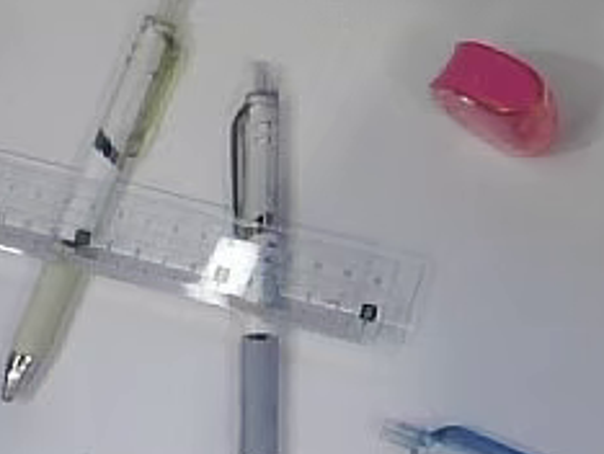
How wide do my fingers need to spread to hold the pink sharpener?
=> About 4.1 centimetres.
